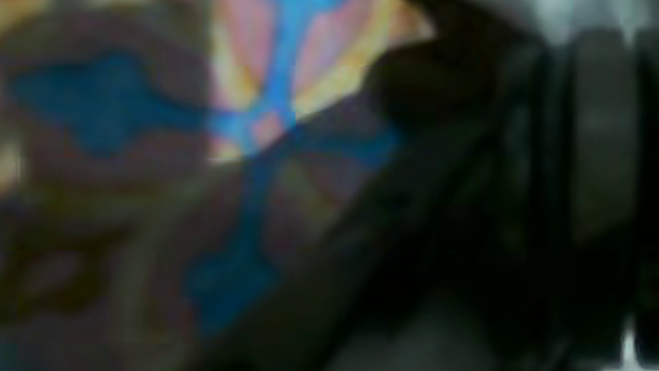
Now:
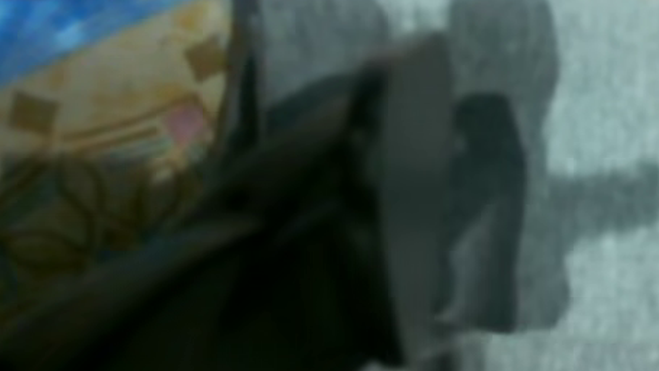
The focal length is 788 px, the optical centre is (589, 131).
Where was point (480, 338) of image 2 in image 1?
out of view
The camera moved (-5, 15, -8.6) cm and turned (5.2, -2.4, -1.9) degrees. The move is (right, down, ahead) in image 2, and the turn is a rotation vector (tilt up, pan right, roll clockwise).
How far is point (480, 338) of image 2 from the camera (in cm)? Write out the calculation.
Same point in image 1: out of view, so can't triangulate
Depth ≈ 18.2 cm
